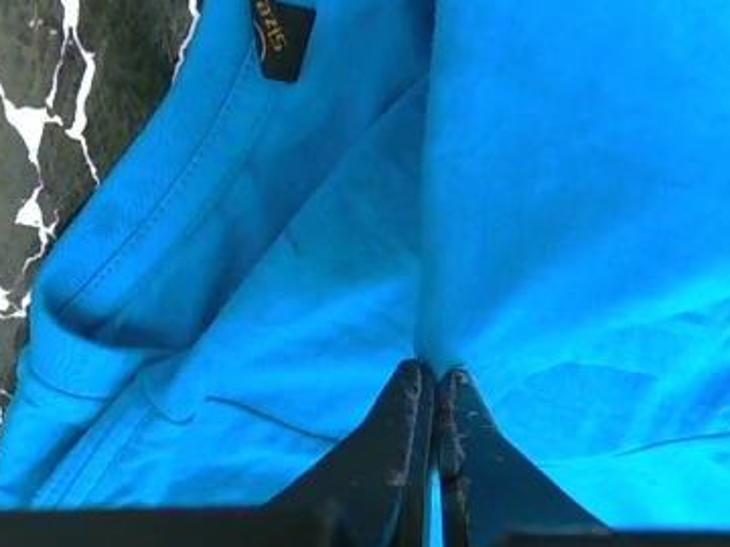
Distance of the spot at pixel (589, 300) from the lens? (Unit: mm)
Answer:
182 mm.
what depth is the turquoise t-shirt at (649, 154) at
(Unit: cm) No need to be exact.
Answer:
19 cm.
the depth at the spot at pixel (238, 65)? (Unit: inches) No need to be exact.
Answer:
7 in.
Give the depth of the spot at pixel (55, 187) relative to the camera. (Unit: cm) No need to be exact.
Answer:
18 cm.
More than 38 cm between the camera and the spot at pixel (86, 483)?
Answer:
No.
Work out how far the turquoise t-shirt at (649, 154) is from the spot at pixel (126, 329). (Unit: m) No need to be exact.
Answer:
0.13 m.
